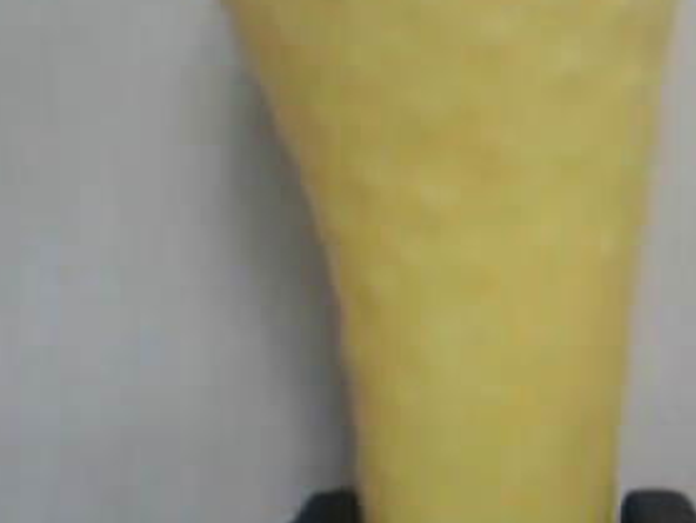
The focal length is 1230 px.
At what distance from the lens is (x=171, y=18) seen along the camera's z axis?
131 millimetres

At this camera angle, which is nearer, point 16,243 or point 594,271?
point 594,271

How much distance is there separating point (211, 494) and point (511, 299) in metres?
0.05

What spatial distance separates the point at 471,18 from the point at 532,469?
36 millimetres

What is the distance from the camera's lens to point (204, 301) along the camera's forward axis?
134 mm

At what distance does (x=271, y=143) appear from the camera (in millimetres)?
131

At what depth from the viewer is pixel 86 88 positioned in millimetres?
133

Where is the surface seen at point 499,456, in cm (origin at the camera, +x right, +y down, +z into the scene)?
(1.2, 1.6, 9.8)

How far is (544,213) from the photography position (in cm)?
9.3

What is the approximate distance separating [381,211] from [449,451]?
0.02m

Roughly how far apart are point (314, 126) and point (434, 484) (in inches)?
1.19

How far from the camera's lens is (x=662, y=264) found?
0.13 meters

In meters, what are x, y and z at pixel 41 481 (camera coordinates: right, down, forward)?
(-0.033, 0.024, 0.139)

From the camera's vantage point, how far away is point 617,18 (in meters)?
0.09

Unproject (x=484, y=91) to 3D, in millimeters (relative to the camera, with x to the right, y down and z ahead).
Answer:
(10, -12, 89)

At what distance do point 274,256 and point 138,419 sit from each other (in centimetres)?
2.3

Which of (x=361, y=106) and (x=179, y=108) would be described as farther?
(x=179, y=108)

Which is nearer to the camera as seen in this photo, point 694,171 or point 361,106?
point 361,106

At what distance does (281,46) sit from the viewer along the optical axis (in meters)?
0.10

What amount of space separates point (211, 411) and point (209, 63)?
0.04m

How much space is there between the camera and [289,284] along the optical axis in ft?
0.43
